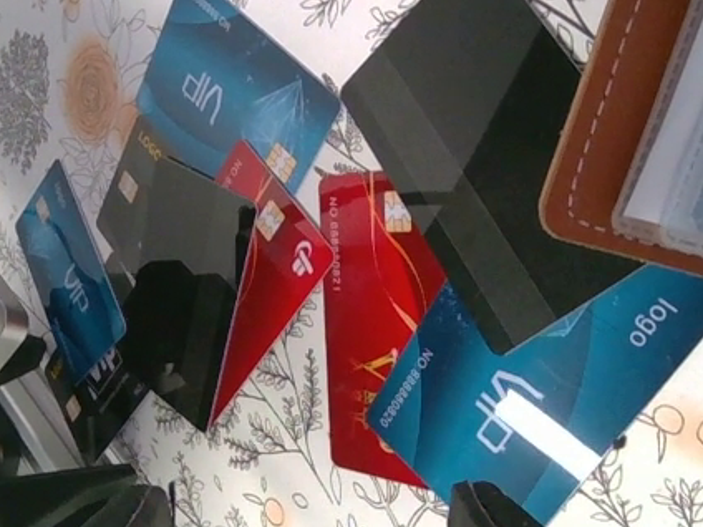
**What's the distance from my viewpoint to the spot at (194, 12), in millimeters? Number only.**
235

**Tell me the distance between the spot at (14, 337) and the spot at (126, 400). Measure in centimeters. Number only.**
7.6

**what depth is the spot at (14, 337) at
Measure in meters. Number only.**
0.212

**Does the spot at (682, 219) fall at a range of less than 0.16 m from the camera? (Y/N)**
Y

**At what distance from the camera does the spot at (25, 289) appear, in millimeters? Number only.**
326

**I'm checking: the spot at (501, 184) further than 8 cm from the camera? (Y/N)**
Y

